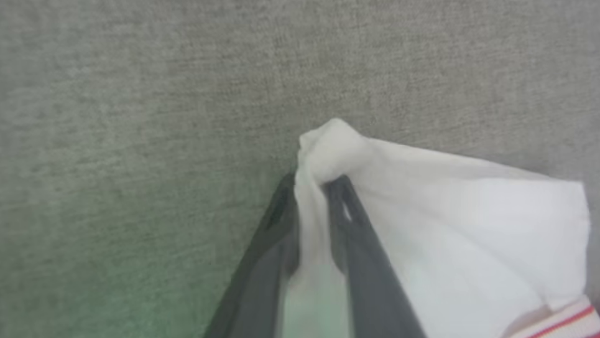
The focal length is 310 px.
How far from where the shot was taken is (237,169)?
0.086 m

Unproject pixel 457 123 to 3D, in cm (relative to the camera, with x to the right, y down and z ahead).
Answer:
(5.0, -1.5, 9.3)

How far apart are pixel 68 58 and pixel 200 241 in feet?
0.184

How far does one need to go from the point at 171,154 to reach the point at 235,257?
3.4 cm

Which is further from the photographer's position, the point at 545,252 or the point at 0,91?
the point at 545,252

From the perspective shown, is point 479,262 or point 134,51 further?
point 479,262

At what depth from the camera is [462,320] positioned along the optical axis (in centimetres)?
10.3

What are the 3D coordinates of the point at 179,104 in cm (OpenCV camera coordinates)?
(-3.1, -1.7, 8.1)

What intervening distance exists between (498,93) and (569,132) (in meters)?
0.035

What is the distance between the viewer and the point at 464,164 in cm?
9.6

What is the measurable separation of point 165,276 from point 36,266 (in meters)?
0.032

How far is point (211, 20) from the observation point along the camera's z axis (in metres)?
0.079

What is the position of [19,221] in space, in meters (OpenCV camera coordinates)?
(-0.071, 0.013, 0.081)

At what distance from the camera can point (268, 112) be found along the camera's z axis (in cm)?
8.5

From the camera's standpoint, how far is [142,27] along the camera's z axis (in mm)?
78

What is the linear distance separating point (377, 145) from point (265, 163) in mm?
34

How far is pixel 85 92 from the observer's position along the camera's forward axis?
78 mm

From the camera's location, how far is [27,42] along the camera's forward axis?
7.5 cm

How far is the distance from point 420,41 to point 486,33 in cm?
2.3

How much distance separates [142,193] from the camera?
8.4 centimetres

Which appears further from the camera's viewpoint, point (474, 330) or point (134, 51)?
point (474, 330)
